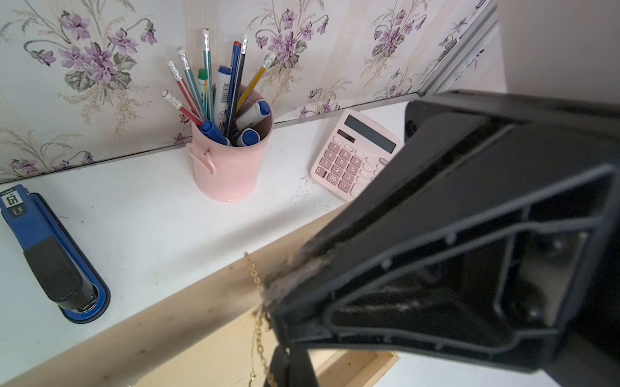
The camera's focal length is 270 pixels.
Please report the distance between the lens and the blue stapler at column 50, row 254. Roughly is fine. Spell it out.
twenty-three centimetres
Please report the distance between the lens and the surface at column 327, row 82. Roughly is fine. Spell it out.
fifty centimetres
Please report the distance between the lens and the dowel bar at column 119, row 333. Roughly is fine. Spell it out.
eight centimetres
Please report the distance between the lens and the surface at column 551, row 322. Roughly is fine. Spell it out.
eight centimetres
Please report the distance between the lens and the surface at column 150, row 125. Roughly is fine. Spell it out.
thirty-six centimetres
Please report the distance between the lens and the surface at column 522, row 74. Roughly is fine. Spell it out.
nine centimetres
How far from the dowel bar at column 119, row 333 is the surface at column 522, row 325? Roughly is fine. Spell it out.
eleven centimetres
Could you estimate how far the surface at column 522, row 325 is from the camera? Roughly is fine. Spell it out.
eight centimetres
